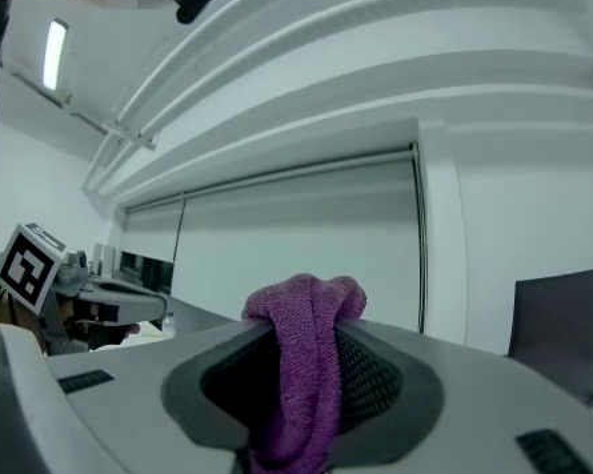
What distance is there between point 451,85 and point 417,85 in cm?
14.3

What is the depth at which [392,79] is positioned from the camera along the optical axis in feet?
2.09

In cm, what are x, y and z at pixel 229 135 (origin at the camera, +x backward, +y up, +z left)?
(-112.7, 62.7, 42.3)

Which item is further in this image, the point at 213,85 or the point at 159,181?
the point at 159,181

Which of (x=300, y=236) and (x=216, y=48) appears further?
(x=300, y=236)

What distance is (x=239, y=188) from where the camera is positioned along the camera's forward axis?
1.31 meters

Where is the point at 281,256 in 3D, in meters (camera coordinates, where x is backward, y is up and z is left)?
(-1.062, -0.102, 0.077)

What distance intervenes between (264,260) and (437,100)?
1.12 metres

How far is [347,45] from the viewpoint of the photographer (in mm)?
688

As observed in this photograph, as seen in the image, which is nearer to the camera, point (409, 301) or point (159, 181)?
point (409, 301)

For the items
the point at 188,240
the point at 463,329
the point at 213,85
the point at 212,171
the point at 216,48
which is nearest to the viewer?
the point at 463,329

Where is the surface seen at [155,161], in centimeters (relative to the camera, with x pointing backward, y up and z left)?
(-150.0, 63.3, 125.7)

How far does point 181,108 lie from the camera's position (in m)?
0.90

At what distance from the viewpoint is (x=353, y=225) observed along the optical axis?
0.89 meters

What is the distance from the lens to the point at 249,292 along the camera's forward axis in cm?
113.2

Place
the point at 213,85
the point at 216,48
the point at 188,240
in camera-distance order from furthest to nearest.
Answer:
the point at 188,240 → the point at 213,85 → the point at 216,48

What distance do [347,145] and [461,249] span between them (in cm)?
63.9

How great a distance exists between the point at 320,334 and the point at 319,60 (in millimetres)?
1116

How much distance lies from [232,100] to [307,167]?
63.5 centimetres

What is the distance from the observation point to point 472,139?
527mm

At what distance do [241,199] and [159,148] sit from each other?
958 millimetres

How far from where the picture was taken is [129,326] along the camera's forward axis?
0.735 feet

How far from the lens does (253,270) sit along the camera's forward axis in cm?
113.8
